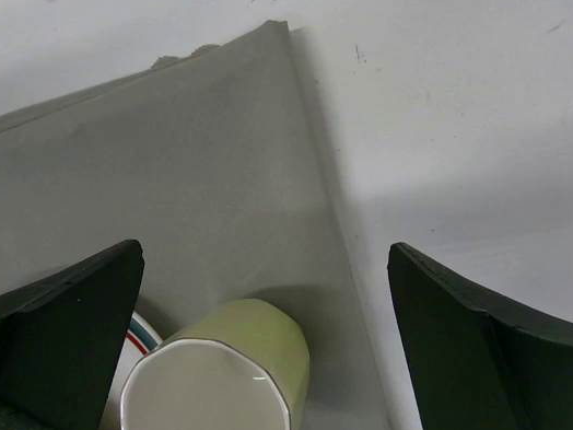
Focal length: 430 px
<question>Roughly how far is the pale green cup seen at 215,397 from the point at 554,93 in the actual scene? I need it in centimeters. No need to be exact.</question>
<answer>Straight line: 28 centimeters.</answer>
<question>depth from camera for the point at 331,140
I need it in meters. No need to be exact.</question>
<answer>The depth is 0.29 meters.</answer>
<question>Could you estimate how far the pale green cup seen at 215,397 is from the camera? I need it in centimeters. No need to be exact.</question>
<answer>I'd say 26 centimeters.</answer>
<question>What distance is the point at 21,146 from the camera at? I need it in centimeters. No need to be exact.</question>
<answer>33 centimeters or so.</answer>
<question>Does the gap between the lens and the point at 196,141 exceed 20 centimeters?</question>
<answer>Yes.</answer>
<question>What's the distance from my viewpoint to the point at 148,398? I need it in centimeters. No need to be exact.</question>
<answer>Close to 21 centimeters.</answer>
